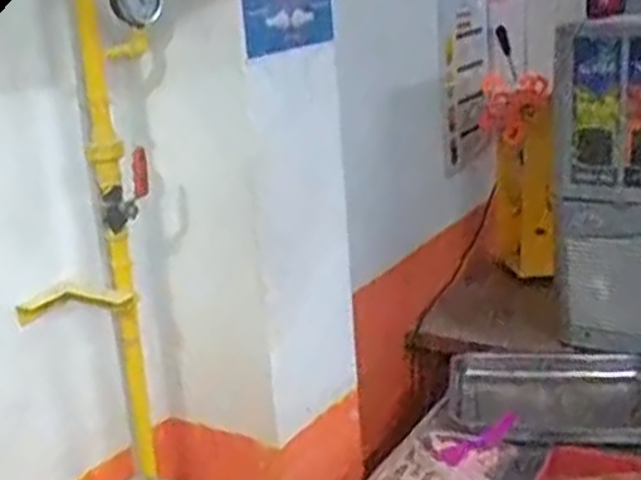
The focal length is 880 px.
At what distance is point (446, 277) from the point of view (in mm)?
1870

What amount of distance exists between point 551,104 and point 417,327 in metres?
0.572

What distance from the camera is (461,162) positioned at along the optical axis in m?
2.177

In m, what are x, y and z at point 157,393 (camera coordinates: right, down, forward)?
(-0.235, 0.222, 1.261)

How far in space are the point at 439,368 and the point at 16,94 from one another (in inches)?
49.95

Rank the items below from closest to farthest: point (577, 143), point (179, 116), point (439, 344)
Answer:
point (179, 116)
point (577, 143)
point (439, 344)

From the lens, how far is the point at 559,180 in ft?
5.678

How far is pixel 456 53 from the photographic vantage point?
1.912 m

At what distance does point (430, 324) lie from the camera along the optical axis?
1.963 metres

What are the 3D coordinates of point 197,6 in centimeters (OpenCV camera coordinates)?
(-14.9, -28.3, 106.2)

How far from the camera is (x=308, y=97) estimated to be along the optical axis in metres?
1.116

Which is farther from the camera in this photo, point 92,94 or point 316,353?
point 316,353

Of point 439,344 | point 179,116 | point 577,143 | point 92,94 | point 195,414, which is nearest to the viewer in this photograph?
point 92,94

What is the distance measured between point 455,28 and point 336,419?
91.6 cm

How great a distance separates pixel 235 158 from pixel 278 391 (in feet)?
1.103

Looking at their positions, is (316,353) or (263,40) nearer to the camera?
(263,40)

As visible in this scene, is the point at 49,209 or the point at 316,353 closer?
the point at 49,209

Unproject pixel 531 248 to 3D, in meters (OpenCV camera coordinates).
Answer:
(0.552, 0.022, 2.300)

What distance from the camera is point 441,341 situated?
197.0 cm

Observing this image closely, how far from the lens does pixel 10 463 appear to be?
113.0 centimetres

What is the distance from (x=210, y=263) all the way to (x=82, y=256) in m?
0.173

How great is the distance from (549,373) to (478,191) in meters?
0.675

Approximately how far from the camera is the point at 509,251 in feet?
7.701
